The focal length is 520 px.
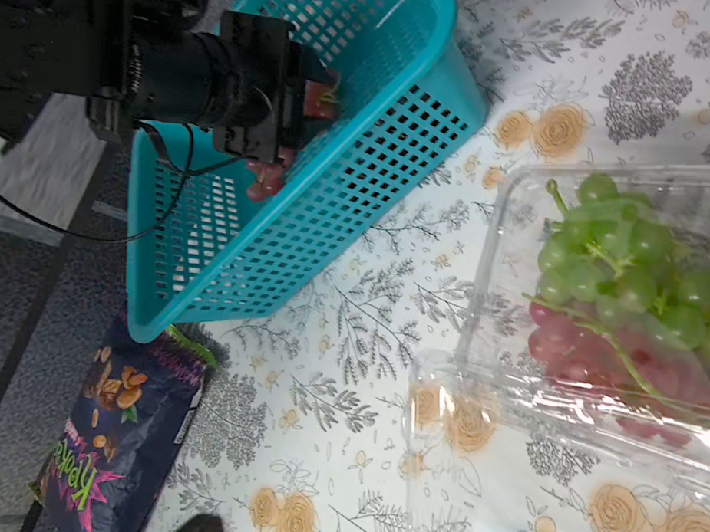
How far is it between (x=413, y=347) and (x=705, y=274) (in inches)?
8.45

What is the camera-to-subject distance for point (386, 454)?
37.4 centimetres

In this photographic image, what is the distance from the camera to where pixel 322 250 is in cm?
45.1

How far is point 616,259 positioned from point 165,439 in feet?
1.54

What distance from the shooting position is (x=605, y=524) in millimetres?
255

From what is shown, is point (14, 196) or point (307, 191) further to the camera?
point (14, 196)

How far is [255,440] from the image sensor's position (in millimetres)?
485

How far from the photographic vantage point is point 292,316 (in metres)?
0.50

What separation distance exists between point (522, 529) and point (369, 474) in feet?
0.41

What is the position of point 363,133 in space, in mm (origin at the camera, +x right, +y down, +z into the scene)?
(8, -82, 345)

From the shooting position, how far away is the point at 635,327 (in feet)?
0.72

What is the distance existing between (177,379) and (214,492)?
105 millimetres

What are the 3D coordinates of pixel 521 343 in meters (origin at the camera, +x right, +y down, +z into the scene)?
(0.108, 0.047, 0.318)

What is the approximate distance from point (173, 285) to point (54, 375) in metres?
0.31

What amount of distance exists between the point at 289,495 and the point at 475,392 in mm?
185

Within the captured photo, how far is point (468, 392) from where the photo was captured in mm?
339

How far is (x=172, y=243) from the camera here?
519 mm

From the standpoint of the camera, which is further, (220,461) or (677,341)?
(220,461)

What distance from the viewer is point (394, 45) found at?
497 mm

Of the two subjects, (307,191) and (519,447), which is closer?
(519,447)

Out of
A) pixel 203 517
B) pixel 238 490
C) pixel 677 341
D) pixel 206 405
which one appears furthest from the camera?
pixel 206 405

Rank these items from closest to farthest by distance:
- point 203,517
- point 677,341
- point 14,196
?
1. point 203,517
2. point 677,341
3. point 14,196

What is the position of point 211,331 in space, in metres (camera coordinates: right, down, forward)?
(-0.141, 0.063, 0.587)
